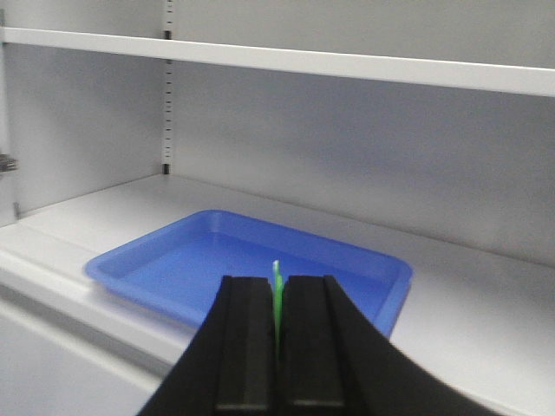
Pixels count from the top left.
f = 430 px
(1) Need depth of the point at <493, 163> from the camera.
Options: 14in | 25in
Solution: 25in
(2) Need depth of the point at <147, 186> from the camera.
Options: 34in | 22in | 52in
Solution: 34in
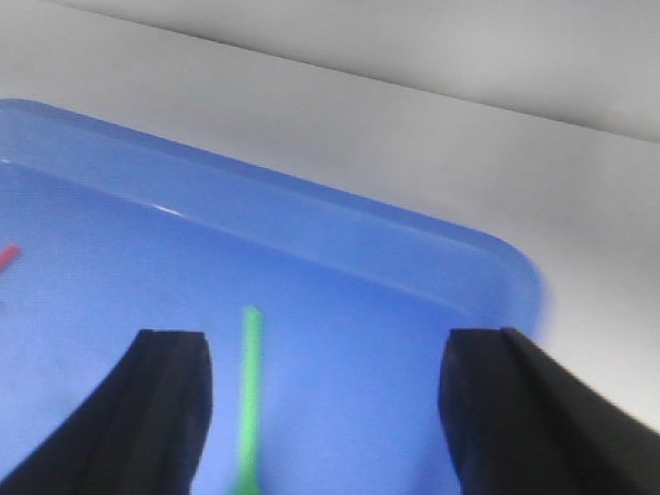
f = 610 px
(3) Need depth of the point at <464, 422> from the camera.
Options: 2in | 4in
Solution: 4in
(4) Need depth of the point at <241, 57> from the camera.
Options: 55in | 32in | 10in | 18in
Solution: 18in
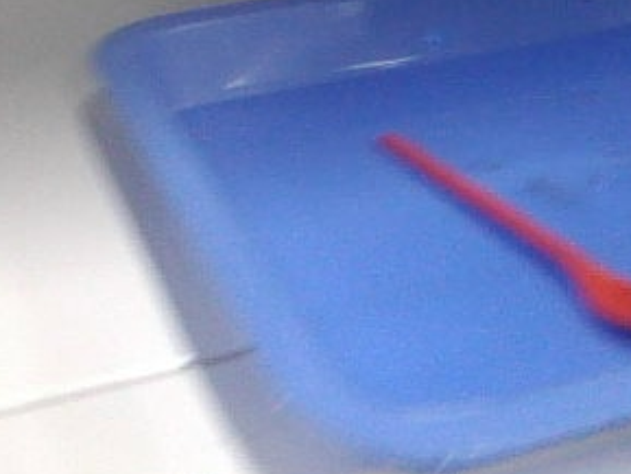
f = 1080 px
(5) Need depth of the point at <614, 147> from the camera.
Options: 14in | 7in
Solution: 14in
(6) Need depth of the point at <457, 101> from the camera.
Options: 62in | 16in | 8in | 31in
Solution: 16in
